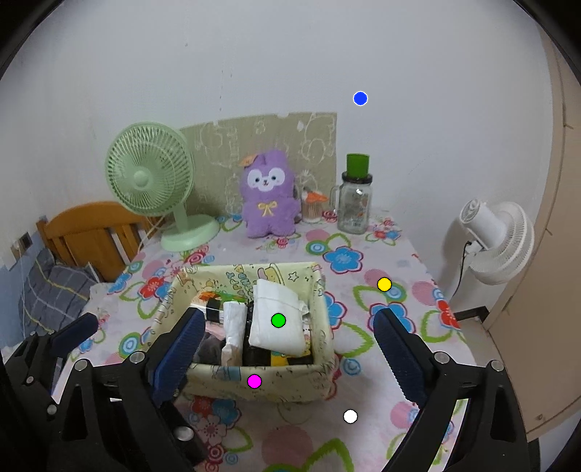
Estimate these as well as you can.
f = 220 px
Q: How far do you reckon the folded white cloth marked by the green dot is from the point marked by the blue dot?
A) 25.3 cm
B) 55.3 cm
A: B) 55.3 cm
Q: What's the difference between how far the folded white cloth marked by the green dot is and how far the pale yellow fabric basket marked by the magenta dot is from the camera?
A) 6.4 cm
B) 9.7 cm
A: A) 6.4 cm
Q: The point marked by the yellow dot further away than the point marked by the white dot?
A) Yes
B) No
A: A) Yes
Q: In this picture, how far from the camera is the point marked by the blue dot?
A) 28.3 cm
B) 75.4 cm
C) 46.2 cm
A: C) 46.2 cm
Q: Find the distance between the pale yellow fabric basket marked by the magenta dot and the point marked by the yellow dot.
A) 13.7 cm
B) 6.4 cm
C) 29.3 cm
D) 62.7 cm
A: C) 29.3 cm
